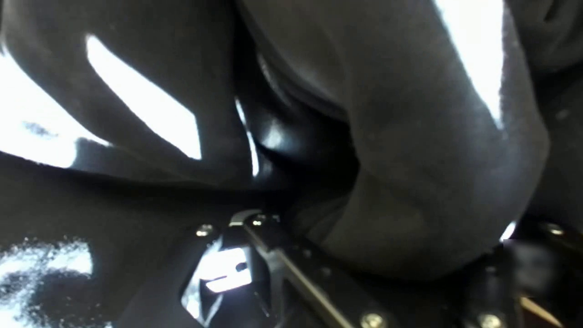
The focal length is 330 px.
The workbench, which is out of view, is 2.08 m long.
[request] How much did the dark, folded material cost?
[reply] Can't tell from the photo.
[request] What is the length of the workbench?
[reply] 2.08 m
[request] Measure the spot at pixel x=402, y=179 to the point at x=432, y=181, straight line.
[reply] Approximately 0.7 centimeters
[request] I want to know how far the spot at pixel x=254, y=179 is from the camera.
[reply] Approximately 14.8 centimeters
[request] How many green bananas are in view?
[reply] There are zero green bananas in view.
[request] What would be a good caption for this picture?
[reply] A close-up of dark, smooth folds with bright patches of light above black gripper parts.
